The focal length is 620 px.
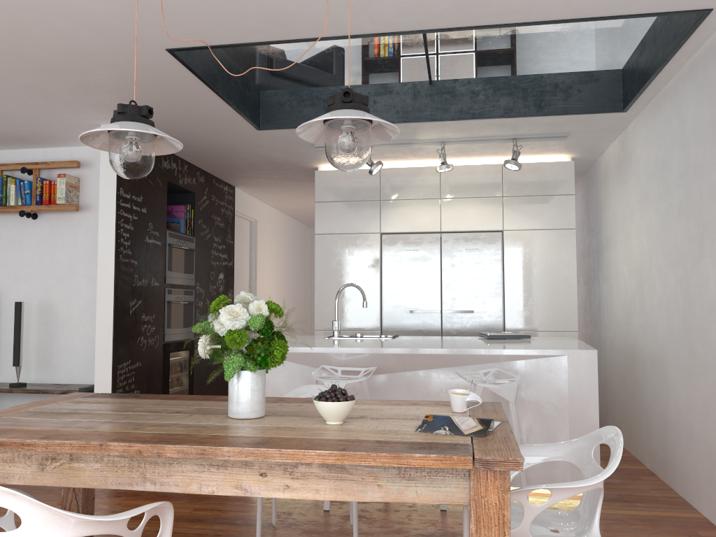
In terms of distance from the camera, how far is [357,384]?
397 centimetres

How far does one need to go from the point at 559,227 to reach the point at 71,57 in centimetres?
409

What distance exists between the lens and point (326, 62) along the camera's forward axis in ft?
14.0

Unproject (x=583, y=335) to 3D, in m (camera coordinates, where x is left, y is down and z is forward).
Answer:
(-2.39, 0.72, 6.57)

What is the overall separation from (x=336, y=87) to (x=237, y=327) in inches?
120

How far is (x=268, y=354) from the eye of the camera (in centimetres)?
214

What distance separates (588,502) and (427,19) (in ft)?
7.31

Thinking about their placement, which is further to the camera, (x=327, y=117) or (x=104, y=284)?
(x=104, y=284)

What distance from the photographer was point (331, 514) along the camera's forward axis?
3359mm

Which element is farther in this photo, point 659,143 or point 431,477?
point 659,143

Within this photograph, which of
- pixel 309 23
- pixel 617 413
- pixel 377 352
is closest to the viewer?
pixel 309 23

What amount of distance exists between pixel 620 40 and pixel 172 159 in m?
3.73

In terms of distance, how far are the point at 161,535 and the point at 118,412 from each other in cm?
61

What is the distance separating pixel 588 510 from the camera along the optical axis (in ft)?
6.90

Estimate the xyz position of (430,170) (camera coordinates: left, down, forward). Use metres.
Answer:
(-0.68, -0.92, 5.79)

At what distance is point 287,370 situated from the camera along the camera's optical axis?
3.98 metres

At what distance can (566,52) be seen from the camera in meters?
4.11

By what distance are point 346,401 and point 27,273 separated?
171 inches

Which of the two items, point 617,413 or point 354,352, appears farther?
point 617,413

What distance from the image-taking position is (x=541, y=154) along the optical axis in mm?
5630

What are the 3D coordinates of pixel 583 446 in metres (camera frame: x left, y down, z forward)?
(-0.82, 0.64, 2.25)

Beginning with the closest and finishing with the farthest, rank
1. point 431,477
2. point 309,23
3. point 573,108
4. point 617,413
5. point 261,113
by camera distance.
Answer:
point 431,477
point 309,23
point 573,108
point 261,113
point 617,413

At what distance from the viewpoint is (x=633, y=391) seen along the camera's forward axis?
467 centimetres
